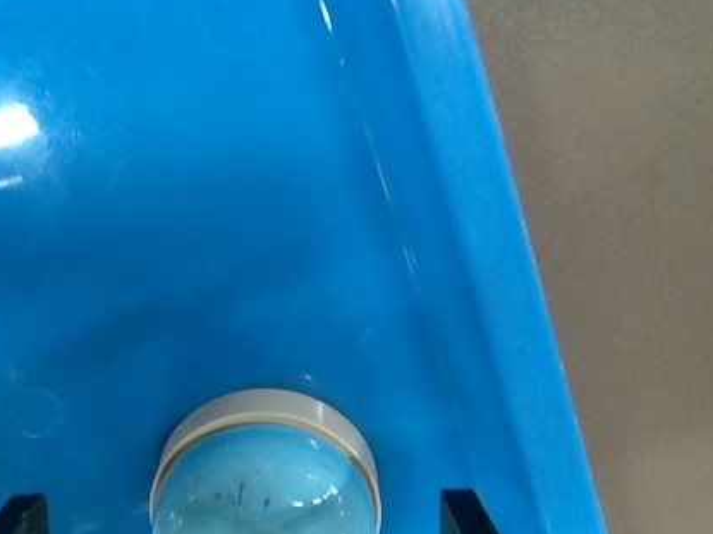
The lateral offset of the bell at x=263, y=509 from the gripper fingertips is 0.005 m right.
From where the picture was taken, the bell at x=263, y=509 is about 0.157 m away.
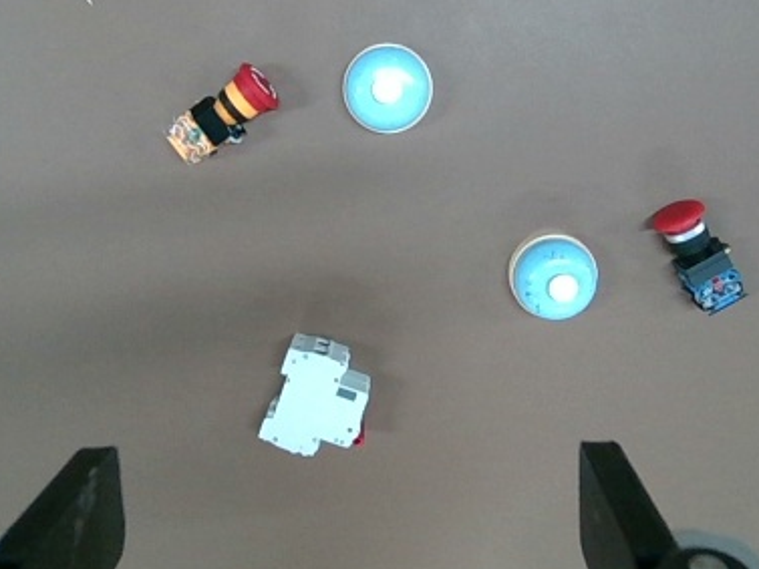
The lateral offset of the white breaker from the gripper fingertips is 0.049 m left.
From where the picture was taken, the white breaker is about 0.558 m away.
